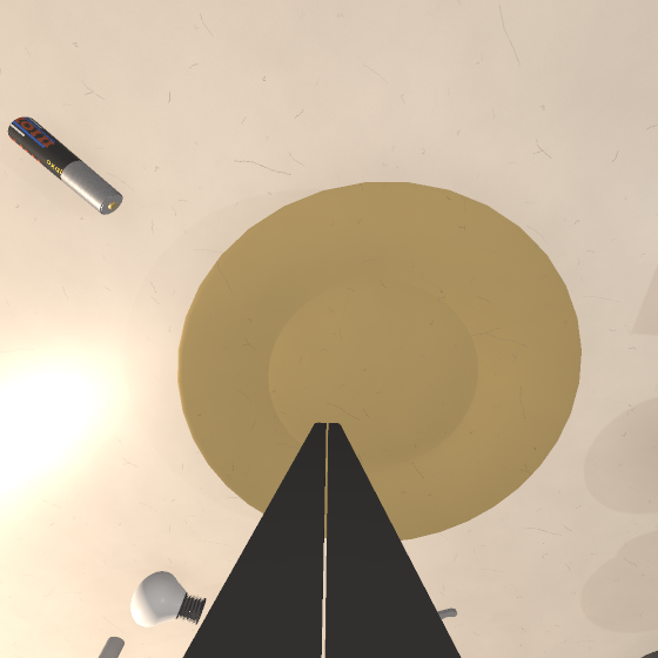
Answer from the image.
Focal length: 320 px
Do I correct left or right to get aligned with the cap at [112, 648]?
Left
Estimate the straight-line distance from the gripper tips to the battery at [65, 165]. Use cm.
17.5 centimeters
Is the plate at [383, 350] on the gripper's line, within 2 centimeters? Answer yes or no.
No
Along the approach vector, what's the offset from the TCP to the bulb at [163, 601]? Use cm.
5.9 centimeters
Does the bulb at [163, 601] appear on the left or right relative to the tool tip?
Left
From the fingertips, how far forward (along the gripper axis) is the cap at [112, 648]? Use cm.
7.7 centimeters
